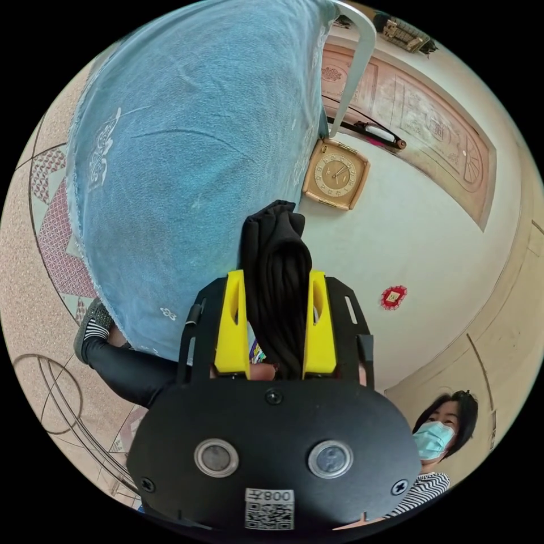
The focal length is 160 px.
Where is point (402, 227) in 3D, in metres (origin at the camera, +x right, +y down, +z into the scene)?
(0.799, -0.315, 0.784)

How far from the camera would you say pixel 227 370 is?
6.2 centimetres

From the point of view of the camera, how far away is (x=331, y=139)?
1.829 feet

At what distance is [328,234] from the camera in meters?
0.912

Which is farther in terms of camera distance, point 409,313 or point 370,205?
point 409,313

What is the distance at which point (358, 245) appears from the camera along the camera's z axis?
90.8 cm

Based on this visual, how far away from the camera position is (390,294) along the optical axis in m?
1.050

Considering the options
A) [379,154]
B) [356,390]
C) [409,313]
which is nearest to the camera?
[356,390]

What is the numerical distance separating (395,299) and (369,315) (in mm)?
254

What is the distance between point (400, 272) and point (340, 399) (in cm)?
125.6

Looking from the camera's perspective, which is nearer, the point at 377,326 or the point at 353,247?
the point at 353,247

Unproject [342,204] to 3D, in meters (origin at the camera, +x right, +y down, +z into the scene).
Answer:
(0.369, -0.399, 0.778)

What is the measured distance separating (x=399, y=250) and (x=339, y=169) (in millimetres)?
653

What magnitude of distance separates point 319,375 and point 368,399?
2.3cm

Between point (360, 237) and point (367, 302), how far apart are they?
530 millimetres

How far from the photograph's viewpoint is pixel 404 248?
84.7 centimetres

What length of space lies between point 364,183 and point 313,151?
1.043 ft

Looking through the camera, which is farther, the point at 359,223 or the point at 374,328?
the point at 374,328

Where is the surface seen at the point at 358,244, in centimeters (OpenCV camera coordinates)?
(52.4, -20.8, 90.8)

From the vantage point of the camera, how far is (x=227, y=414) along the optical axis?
0.041m

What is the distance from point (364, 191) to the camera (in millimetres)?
728

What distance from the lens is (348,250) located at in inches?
37.13

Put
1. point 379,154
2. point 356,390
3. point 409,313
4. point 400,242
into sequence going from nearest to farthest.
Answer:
1. point 356,390
2. point 379,154
3. point 400,242
4. point 409,313
